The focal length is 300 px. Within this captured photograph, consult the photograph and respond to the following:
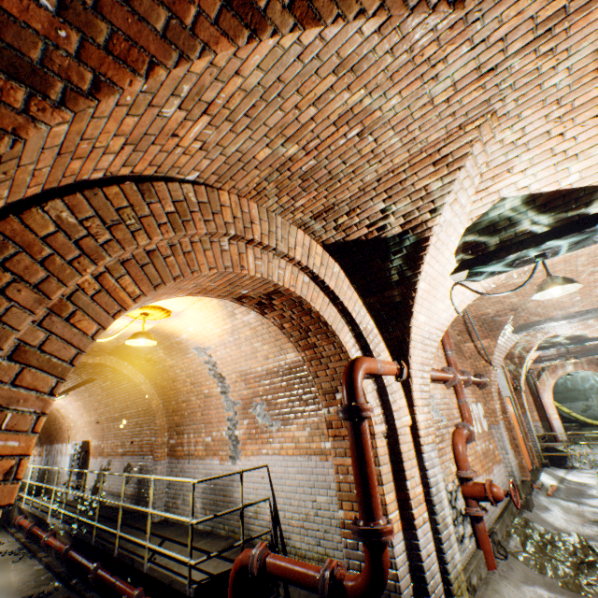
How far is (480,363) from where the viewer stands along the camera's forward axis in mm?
7582

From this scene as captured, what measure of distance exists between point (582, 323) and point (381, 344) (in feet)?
31.0

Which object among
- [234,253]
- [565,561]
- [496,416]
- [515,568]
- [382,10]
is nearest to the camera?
[382,10]

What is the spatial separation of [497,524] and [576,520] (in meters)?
2.95

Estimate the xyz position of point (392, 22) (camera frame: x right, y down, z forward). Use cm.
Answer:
(52, -153, 166)

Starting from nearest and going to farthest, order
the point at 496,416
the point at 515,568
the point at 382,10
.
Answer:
the point at 382,10 < the point at 515,568 < the point at 496,416

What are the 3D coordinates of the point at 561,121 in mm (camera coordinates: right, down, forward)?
(2092, -1413, 2387)

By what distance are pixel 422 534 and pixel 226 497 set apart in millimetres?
4047

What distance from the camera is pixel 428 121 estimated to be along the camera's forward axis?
234cm

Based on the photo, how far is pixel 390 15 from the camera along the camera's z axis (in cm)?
161

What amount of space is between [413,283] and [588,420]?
3007 cm

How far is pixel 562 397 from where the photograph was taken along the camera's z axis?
24.7 m

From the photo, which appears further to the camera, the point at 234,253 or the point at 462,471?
the point at 462,471

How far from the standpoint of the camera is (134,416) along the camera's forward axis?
9102mm

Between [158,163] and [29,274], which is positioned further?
[158,163]

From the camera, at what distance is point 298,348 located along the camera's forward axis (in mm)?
3936

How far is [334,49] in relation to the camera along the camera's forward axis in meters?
1.70

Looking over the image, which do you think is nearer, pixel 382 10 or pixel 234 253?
pixel 382 10

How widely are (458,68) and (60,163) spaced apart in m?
2.45

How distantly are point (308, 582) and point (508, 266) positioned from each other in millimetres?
4212

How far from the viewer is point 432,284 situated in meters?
3.83

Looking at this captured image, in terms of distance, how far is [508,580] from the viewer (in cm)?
417

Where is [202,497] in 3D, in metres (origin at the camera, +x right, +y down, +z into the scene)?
(-2.07, 4.26, 6.41)
